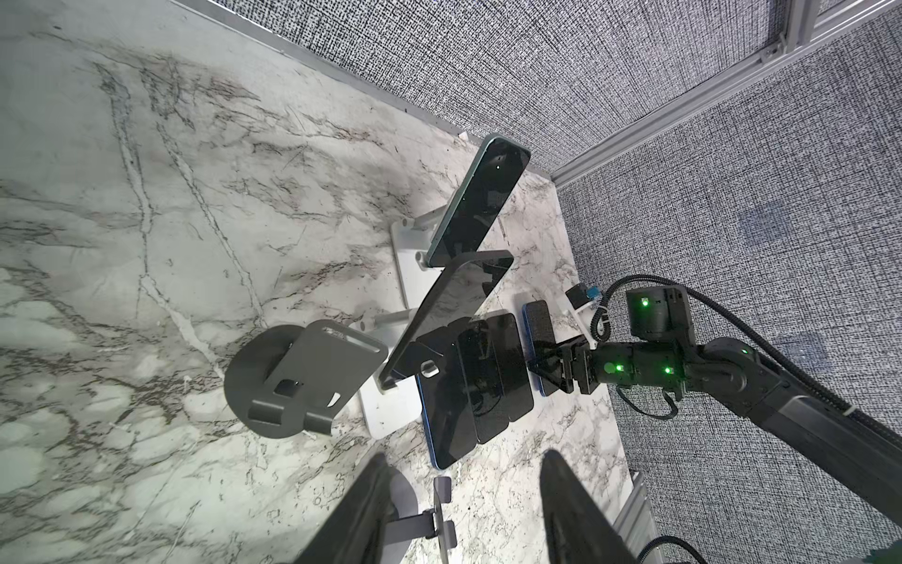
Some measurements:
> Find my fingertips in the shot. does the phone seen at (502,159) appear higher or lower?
higher
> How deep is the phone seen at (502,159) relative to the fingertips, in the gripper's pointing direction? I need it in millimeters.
265
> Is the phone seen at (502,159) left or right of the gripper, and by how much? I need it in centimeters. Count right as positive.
+4.2
